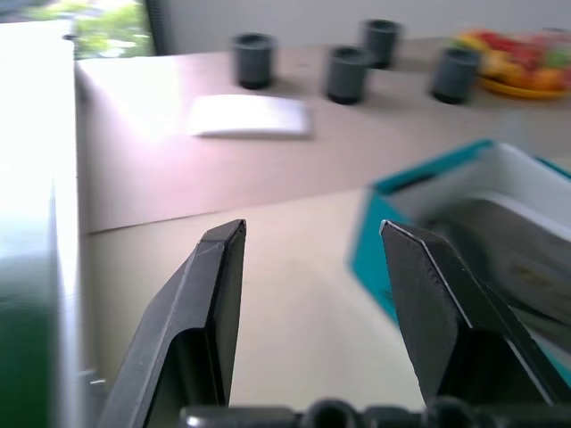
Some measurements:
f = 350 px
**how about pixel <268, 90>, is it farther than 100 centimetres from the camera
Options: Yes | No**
No

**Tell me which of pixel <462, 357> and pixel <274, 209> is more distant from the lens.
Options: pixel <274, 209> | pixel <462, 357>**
pixel <274, 209>

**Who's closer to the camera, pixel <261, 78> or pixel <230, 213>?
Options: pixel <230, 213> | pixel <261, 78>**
pixel <230, 213>

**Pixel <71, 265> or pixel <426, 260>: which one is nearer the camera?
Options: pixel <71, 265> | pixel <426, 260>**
pixel <426, 260>

